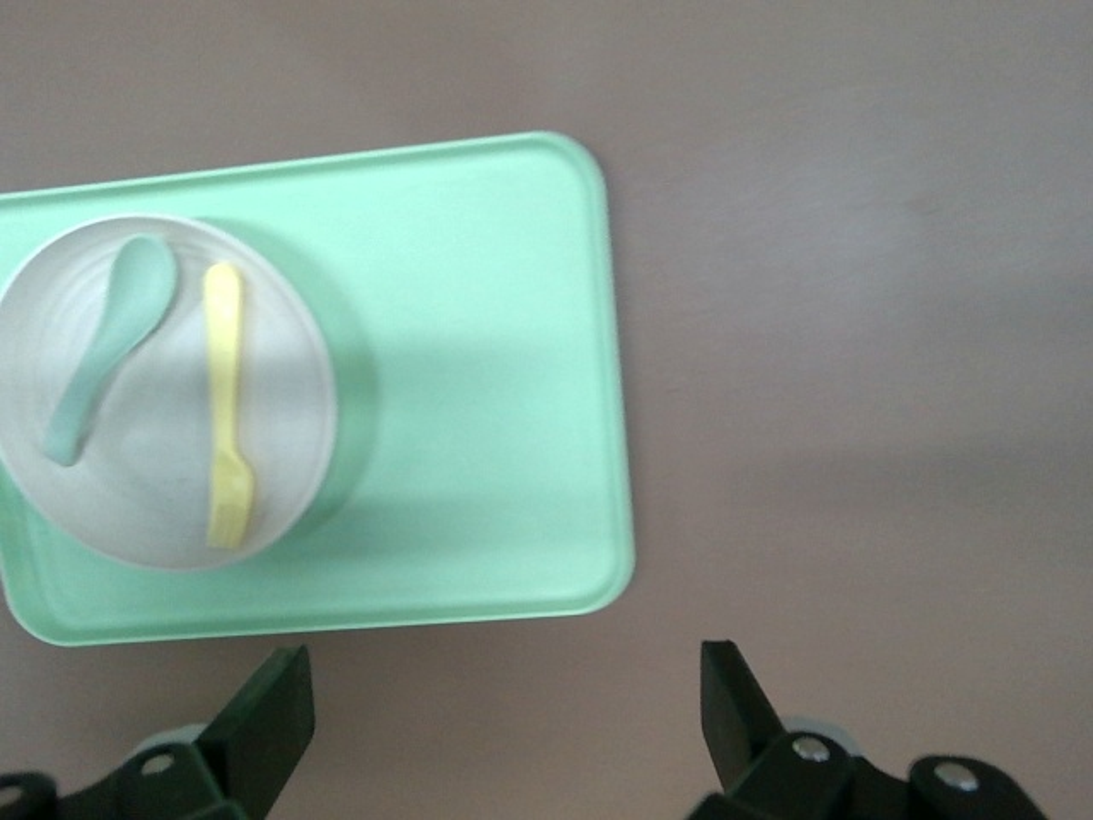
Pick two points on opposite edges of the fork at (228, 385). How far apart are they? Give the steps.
True size: about 16.2 cm
Edges: (227, 263), (231, 547)
Size in pixels = sqrt((231 - 227)^2 + (547 - 263)^2) = 284 px
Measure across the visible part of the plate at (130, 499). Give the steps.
True size: about 19.9 cm
Edges: (168, 217), (168, 568)
Size in pixels = 568 - 217 = 351 px
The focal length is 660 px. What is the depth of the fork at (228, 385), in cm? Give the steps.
Depth = focal length * true size / size in pixels = 660 * 16.2 / 284 = 37.6 cm
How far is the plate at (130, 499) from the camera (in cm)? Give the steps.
Depth = focal length * true size / size in pixels = 660 * 19.9 / 351 = 37.4 cm
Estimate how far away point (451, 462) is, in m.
0.38
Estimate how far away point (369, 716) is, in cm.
41.4
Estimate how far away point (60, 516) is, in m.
0.38
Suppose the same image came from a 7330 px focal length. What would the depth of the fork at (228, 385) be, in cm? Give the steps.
Depth = focal length * true size / size in pixels = 7330 * 16.2 / 284 = 418.1 cm
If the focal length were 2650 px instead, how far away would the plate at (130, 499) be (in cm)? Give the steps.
Depth = focal length * true size / size in pixels = 2650 * 19.9 / 351 = 150.2 cm
